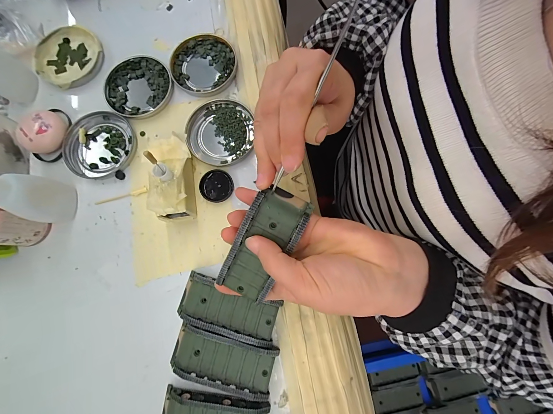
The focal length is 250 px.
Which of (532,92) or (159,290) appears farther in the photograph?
(159,290)

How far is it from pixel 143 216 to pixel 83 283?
0.091 meters

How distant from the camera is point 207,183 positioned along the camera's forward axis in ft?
0.911

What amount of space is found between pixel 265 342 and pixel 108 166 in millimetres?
257

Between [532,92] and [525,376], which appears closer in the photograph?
[532,92]

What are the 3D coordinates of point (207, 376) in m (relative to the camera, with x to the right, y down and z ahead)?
(-0.064, 0.156, 0.231)

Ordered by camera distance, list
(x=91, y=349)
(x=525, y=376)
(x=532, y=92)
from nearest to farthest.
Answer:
(x=532, y=92)
(x=525, y=376)
(x=91, y=349)

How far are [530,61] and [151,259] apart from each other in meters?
0.329

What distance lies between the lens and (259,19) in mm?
312

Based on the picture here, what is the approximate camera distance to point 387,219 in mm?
255

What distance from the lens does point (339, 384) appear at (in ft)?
0.761

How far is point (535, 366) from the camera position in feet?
0.646

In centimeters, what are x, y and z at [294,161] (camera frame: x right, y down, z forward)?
(1.2, -3.0, 16.7)

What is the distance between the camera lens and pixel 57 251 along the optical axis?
270 mm

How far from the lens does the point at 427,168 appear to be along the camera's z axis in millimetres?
182

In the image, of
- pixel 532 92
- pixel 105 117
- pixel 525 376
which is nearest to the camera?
pixel 532 92

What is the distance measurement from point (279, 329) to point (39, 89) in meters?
0.393

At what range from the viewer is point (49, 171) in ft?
0.946

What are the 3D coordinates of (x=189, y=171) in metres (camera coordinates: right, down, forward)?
(-0.097, -0.039, 0.279)

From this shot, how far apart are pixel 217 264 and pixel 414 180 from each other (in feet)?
0.649

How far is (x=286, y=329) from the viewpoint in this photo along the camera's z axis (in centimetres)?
24.6

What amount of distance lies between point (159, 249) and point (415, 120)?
26.6 cm

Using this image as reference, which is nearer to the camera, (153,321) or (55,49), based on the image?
(153,321)
